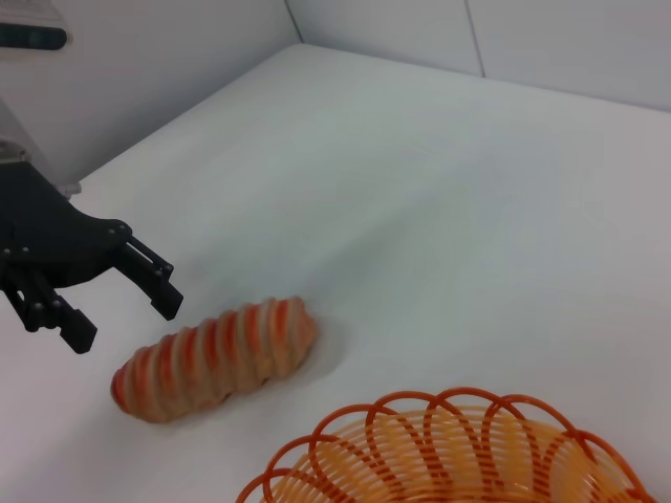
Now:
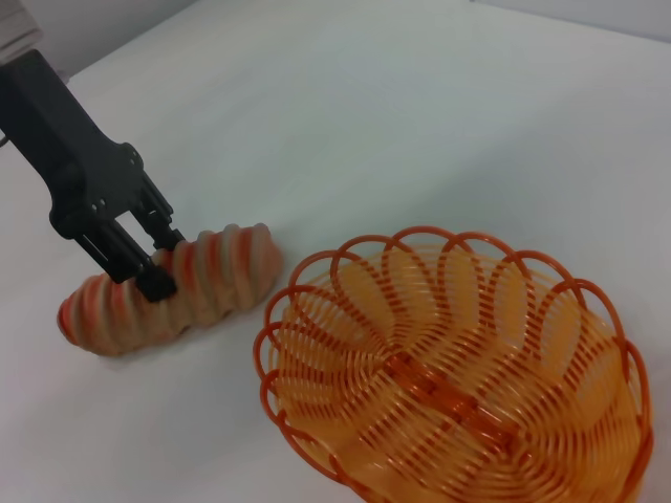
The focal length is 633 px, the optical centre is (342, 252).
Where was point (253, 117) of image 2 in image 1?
[288, 192]
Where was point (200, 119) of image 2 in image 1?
[240, 195]
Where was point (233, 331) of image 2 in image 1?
[271, 398]
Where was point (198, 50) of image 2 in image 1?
[237, 129]
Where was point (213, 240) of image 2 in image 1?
[252, 313]
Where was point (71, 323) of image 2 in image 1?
[125, 392]
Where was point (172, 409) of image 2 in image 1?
[216, 474]
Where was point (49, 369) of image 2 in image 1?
[103, 435]
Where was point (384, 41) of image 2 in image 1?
[408, 117]
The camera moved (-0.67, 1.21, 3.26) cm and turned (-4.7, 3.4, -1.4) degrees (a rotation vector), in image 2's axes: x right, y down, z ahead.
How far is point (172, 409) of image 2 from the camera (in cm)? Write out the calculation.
Same point in image 1: (216, 474)
Lens distortion: small
Without the rotation = (216, 474) rotated by (4.7, -3.4, 1.4) degrees = (175, 416)
Parallax in y = 416 − 409 = 7 px, too small to triangulate
Depth by eye ≈ 38.3 cm
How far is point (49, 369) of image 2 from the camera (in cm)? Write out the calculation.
Same point in image 1: (103, 435)
Lens distortion: small
Without the rotation = (103, 435) rotated by (4.7, -3.4, 1.4) degrees = (60, 377)
Parallax in x = 60 − 49 = 11 px
Pixels from centre = 60 − 342 = -282 px
Depth = (focal length × move right − pixels from centre × move ahead) / parallax = (633 × (-0.67) − (-282) × 3.26) / 11 = (-424.11 − (-919.32)) / 11 = 495.21 / 11 = 45.0 cm
